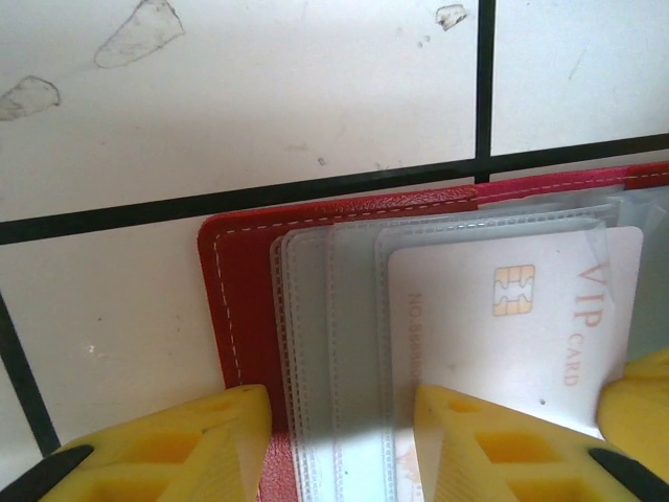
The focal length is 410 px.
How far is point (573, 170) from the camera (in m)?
0.098
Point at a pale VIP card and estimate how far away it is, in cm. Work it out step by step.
Location: (512, 314)
Opposite edges: (393, 375), (624, 354)
Apparent size = sqrt((624 - 393)^2 + (375 - 354)^2) = 232 px
Physical size ≈ 5.6 cm
Distance = focal length * physical size / apparent size = 410 * 5.6 / 232 = 9.9 cm
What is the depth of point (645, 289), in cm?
10.7
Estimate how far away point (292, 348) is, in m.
0.088
